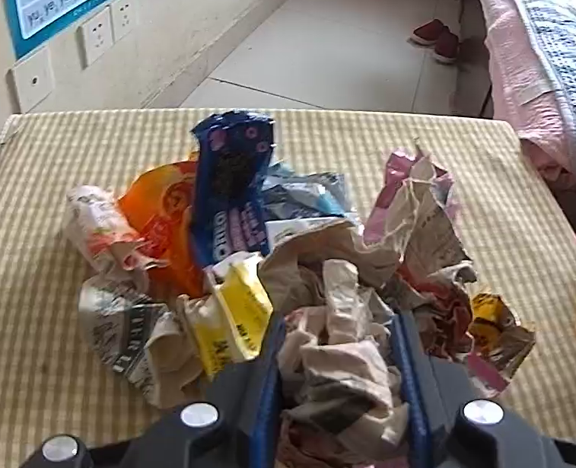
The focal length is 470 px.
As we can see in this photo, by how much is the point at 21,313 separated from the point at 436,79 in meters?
1.427

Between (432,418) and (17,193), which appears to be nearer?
(432,418)

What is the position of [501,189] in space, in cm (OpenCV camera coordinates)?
(20.6, -4.2, 41.8)

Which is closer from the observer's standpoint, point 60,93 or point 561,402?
point 561,402

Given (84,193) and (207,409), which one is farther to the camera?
(84,193)

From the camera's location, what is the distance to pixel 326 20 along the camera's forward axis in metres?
1.617

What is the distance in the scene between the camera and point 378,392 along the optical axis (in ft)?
0.287

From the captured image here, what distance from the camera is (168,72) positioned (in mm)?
1095

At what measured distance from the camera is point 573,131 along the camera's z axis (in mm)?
434

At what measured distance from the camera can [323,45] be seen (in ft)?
4.877

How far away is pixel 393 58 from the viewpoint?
1481 millimetres

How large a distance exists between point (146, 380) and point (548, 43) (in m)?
0.710

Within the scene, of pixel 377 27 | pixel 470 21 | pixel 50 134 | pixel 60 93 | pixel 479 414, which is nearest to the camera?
pixel 479 414

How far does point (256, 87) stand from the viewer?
1.276 metres

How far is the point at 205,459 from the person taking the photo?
72mm

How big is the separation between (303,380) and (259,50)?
1451 mm

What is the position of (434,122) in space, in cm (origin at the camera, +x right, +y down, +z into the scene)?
(15.7, -12.1, 47.8)

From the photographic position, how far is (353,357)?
93 mm

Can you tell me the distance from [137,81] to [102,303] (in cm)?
83.7

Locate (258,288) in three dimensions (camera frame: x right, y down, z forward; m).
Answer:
(-0.015, 0.028, 0.240)

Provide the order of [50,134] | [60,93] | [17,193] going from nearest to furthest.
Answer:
[17,193]
[50,134]
[60,93]

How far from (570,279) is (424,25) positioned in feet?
4.843
